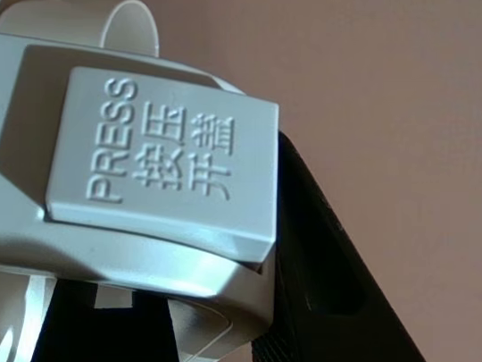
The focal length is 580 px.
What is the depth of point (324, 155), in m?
0.463
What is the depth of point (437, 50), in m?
0.365
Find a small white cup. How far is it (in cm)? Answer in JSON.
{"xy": [88, 22], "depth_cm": 35.9}
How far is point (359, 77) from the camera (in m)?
0.404
